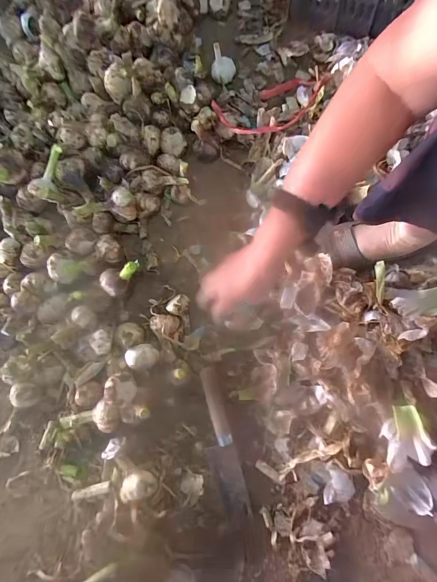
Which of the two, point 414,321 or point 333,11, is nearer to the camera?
point 414,321

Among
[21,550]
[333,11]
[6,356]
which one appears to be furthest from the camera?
[333,11]

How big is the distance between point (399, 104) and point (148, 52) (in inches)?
24.30

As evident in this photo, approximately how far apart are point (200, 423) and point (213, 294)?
23.4cm

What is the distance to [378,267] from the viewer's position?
0.467 metres

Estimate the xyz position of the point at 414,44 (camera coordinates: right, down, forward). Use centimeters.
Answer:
(15.7, -19.8, 23.6)

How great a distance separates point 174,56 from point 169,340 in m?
0.582

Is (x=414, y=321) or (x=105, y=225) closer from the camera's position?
(x=414, y=321)

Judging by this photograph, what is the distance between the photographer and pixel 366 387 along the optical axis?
0.437 meters

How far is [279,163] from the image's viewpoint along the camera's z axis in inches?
21.11

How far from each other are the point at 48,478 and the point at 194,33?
923mm

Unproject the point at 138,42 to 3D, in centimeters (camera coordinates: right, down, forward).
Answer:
(-17.1, -53.0, 62.6)

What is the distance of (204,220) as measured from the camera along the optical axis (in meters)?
0.567

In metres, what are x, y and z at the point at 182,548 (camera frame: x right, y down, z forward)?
(-0.054, 0.391, 0.446)

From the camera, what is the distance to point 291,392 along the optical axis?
1.596 feet

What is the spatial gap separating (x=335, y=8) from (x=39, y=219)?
0.742 meters

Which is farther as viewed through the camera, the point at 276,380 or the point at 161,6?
the point at 161,6

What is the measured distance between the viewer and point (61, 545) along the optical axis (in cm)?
43.7

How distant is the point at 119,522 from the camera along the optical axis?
0.434 m

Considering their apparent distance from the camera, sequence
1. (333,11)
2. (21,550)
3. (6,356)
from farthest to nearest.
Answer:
1. (333,11)
2. (6,356)
3. (21,550)

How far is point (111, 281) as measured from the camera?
1.654 ft

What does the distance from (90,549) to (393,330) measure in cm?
55.2

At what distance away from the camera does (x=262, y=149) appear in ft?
1.893
